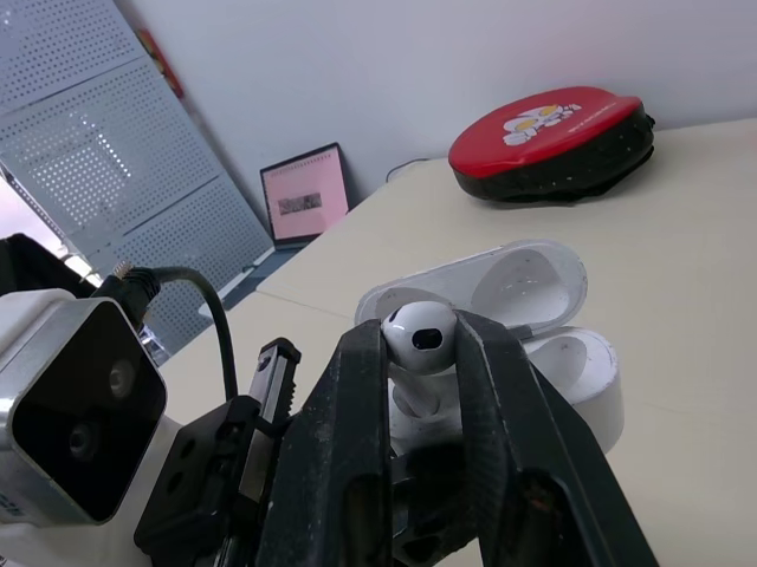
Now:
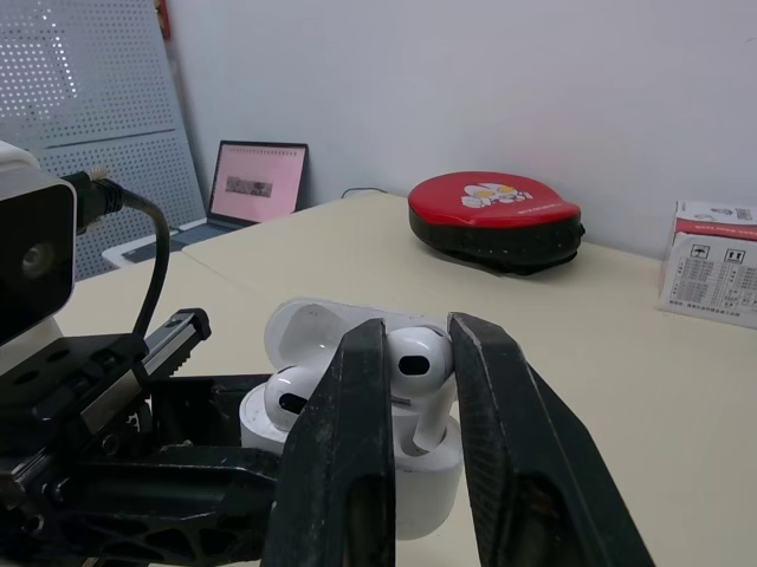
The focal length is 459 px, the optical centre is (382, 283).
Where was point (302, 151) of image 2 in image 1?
[334, 151]
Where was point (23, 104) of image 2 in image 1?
[95, 204]
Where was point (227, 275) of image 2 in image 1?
[303, 298]
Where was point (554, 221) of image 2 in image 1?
[613, 125]
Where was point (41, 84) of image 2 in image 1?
[103, 180]
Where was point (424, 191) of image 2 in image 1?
[462, 147]
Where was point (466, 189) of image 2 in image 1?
[506, 127]
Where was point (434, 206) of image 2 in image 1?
[477, 158]
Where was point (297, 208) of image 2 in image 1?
[350, 207]
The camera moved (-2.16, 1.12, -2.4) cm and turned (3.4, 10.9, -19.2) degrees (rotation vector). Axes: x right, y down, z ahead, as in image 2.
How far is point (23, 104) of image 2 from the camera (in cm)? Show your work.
Same point in image 1: (95, 204)
Lens distortion: too large to triangulate
Estimated depth: about 111.9 cm
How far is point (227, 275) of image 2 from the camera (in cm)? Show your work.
Same point in image 1: (303, 298)
Lens distortion: small
Without the rotation = (303, 298) rotated by (-3.4, -10.9, 19.2) degrees = (205, 283)
Parallax in x = 205 - 227 = -22 px
Pixels from centre = 205 - 382 = -177 px
Depth = (focal length * move right - pixels from centre * move ahead) / parallax = (459 * (-2.16) - (-177) * (-2.4)) / (-22) = (-991.44 - 424.8) / (-22) = -1416.24 / (-22) = 64.4 cm
